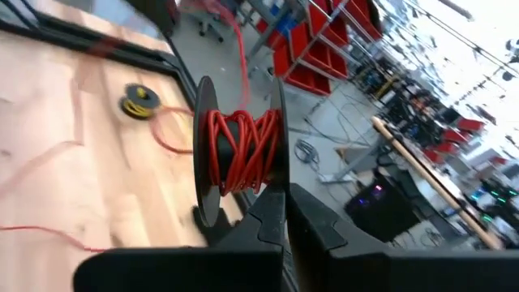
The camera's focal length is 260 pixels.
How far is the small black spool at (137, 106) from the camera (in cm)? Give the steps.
Physical span ~ 6.5 cm
Edge pixels: (132, 117), (147, 88)
Apparent span = sqrt((147 - 132)**2 + (117 - 88)**2) = 33 px
Depth = focal length * physical span / apparent span = 260 * 6.5 / 33 = 51.2 cm
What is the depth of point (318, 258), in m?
0.065
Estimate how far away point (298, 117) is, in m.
3.401
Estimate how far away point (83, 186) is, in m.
0.347
